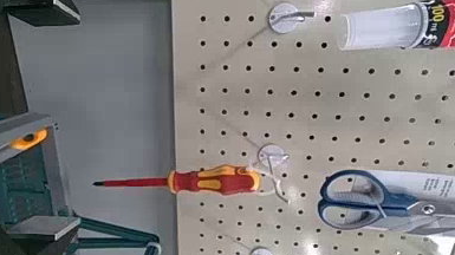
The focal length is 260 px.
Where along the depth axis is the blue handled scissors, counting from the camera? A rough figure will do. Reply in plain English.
10 in.
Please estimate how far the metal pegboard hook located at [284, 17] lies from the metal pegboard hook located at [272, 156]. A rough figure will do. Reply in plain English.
Looks like 7 in.
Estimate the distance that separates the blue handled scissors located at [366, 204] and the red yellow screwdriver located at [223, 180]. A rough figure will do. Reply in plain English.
Estimated: 6 in.
